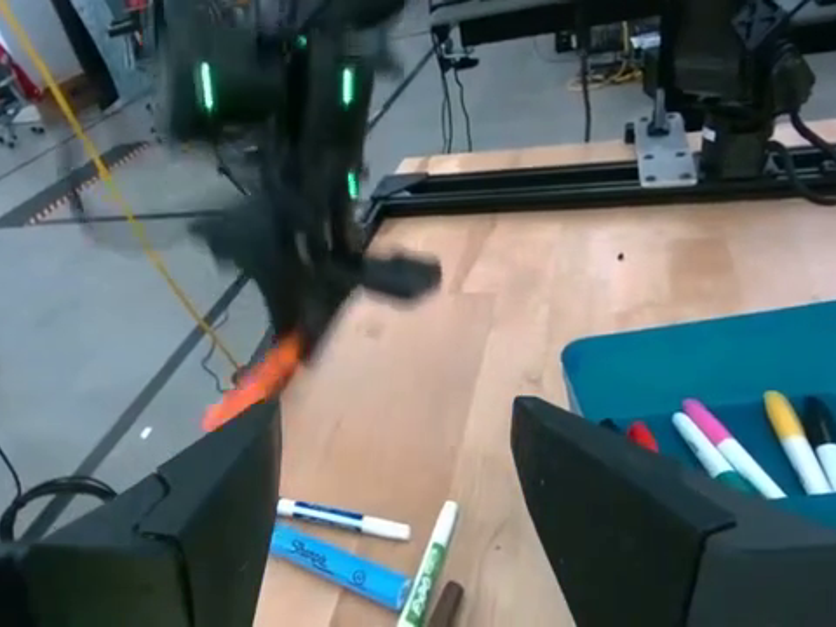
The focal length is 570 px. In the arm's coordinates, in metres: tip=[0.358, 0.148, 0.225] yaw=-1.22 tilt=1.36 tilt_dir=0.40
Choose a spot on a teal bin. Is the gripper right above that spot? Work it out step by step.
Teal bin: pixel (812, 349)
Where the gripper would land: below the image
Error right in the image ≈ 0.234 m
Error up in the image ≈ 0.188 m
Image right, in the arm's axes = (cos(yaw), sin(yaw)) = (cos(-1.22), sin(-1.22)) = (0.344, -0.939)
Image up, in the arm's axes = (-sin(yaw), cos(yaw)) = (0.939, 0.344)
Move = error right × image right + error up × image up = 0.234 × (0.344, -0.939) + 0.188 × (0.939, 0.344) = (0.257, -0.155) m
Target = tip + move = (0.358, 0.148) + (0.257, -0.155) = (0.615, -0.007) m
Distance to move = √(0.257² + (-0.155)²) = 0.300 m
Lined up (within 0.02 m)? 0.300 ≥ 0.02, so no
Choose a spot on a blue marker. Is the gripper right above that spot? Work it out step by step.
Blue marker: pixel (317, 556)
Where the gripper would land: below the image
Error right in the image ≈ -0.076 m
Error up in the image ≈ 0.126 m
Image right, in the arm's axes = (cos(yaw), sin(yaw)) = (cos(-1.22), sin(-1.22)) = (0.344, -0.939)
Image up, in the arm's axes = (-sin(yaw), cos(yaw)) = (0.939, 0.344)
Move = error right × image right + error up × image up = -0.076 × (0.344, -0.939) + 0.126 × (0.939, 0.344) = (0.092, 0.115) m
Target = tip + move = (0.358, 0.148) + (0.092, 0.115) = (0.450, 0.263) m
Distance to move = √(0.092² + 0.115²) = 0.147 m
Lined up (within 0.02 m)? 0.147 ≥ 0.02, so no
